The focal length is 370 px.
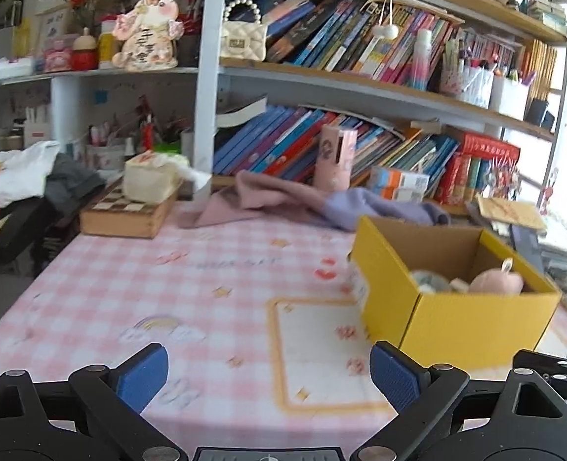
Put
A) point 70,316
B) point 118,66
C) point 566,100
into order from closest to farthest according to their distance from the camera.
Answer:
1. point 70,316
2. point 118,66
3. point 566,100

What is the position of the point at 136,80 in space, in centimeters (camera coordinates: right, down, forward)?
(-43.2, -45.6, 97.7)

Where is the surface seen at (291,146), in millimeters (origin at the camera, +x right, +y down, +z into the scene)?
(20, -203, 878)

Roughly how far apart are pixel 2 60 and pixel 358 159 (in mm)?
1018

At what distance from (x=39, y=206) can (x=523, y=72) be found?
4.033 ft

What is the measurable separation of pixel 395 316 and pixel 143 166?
492 millimetres

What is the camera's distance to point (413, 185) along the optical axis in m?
0.87

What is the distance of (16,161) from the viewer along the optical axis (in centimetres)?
65.3

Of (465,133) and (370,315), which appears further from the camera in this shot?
(465,133)

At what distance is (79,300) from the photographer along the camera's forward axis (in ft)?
1.44

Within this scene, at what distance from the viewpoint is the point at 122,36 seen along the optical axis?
65.2 cm

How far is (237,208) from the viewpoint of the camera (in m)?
0.74

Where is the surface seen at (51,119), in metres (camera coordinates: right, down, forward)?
(-0.593, -0.299, 0.788)

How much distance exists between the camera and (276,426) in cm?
31.2

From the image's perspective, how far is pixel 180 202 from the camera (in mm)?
804

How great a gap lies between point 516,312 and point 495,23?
33.08 inches

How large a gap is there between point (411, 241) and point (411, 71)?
1.600 ft

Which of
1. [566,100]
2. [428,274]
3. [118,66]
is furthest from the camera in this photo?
[566,100]

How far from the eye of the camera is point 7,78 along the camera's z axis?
0.74m

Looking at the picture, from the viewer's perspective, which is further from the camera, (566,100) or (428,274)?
(566,100)

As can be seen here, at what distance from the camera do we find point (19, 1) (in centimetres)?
78.4

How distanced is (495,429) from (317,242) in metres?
0.64

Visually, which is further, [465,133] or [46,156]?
[465,133]
